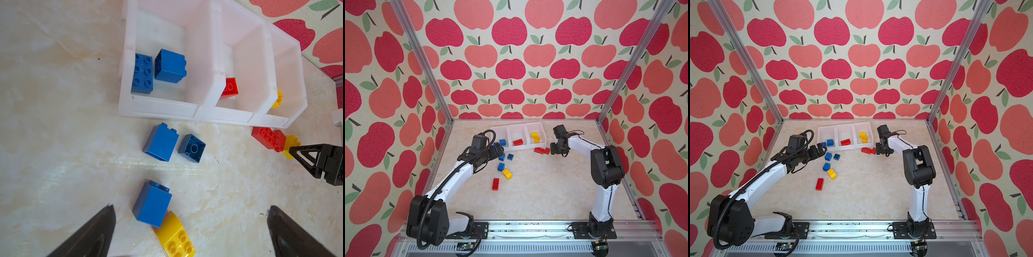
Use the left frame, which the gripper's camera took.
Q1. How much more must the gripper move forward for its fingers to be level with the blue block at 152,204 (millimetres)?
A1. It's 67 millimetres.

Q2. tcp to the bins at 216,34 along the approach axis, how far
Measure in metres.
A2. About 0.189 metres.

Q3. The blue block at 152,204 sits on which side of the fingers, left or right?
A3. Left, that's it.

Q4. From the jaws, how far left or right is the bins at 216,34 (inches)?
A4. It's 1.4 inches to the right.

